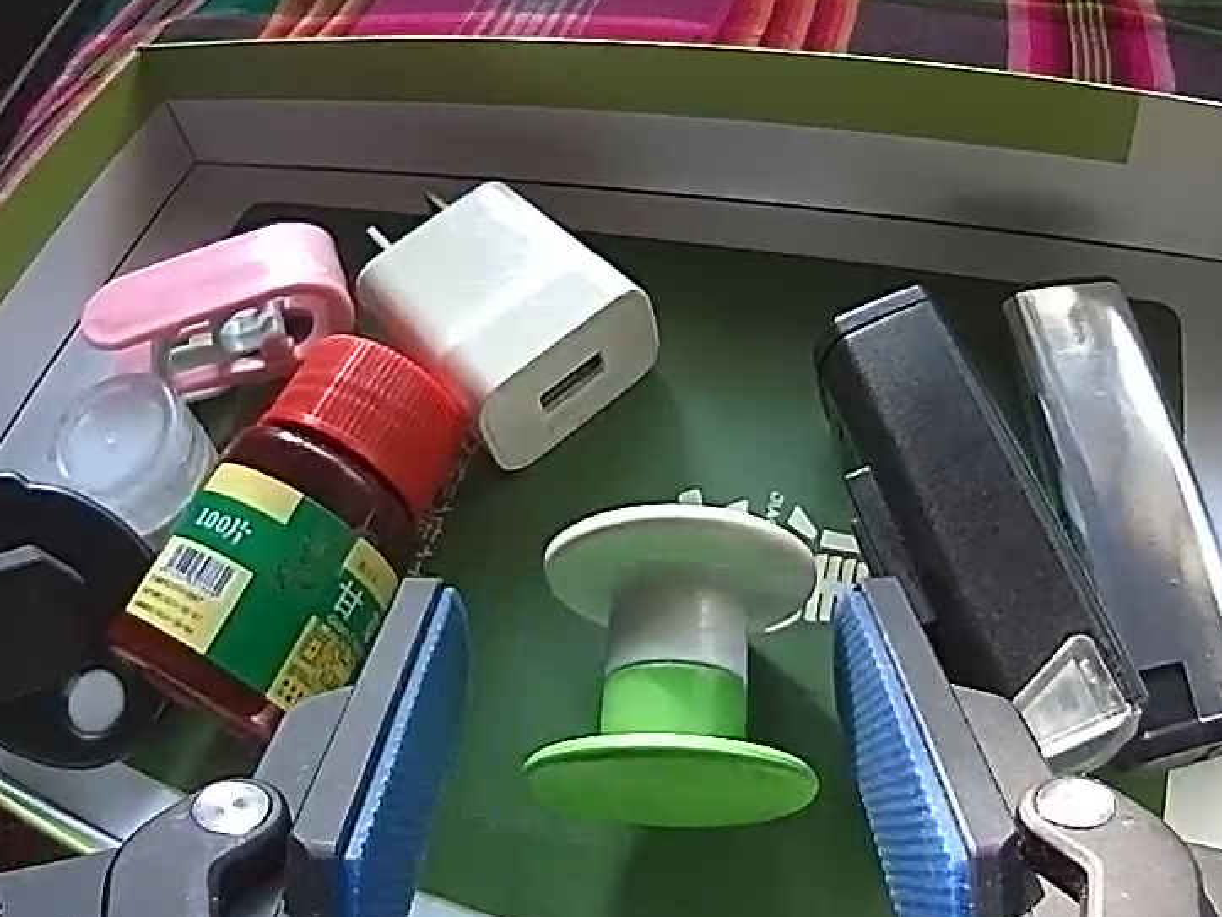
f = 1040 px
### A puck slides from the red-capped jar horizontally toward the left border of the image. Will it go over the image's central vertical line?
no

### Measuring horizontal pixel position from the image's left edge, is the white charger nearer to that edge than the red-capped jar?
no

### Counting the pink clip and the white charger, how many lie further right in the image than the white charger: one or none?
none

### Would the pink clip have to move leftward in the picture to reach its centre?
no

